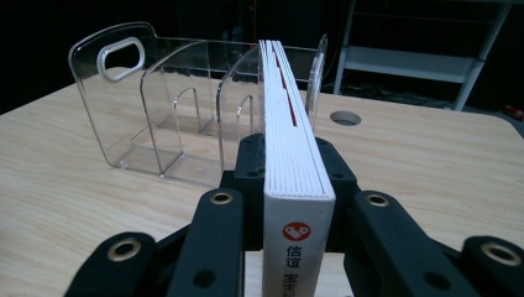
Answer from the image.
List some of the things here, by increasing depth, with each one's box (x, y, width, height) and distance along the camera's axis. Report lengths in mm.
clear plastic organizer: [69, 22, 257, 165], 291 mm
gray metal shelf: [334, 0, 178, 110], 1557 mm

